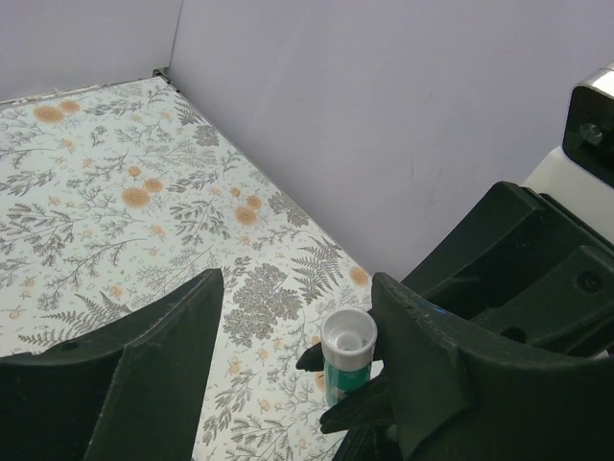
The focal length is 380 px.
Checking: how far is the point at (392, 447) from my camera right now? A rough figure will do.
50 centimeters.

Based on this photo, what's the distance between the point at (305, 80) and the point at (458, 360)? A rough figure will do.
65 centimeters.

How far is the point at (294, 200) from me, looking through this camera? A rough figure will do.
78 centimeters.

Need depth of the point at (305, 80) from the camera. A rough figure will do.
65 centimeters.

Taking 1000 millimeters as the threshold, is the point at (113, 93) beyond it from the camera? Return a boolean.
False

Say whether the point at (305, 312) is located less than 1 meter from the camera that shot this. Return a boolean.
True

